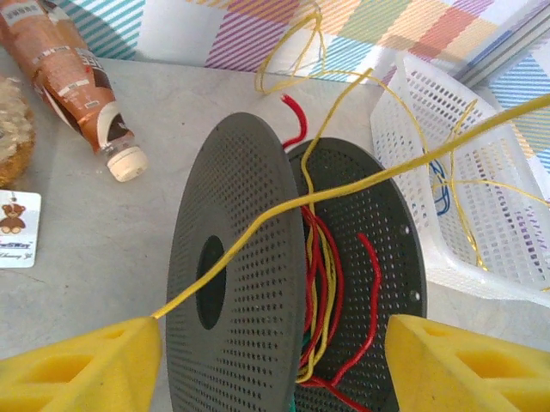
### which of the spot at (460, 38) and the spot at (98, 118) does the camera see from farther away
spot at (460, 38)

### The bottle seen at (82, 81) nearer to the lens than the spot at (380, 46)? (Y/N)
Y

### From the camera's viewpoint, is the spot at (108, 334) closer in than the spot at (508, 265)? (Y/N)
Y

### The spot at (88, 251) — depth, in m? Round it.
0.27

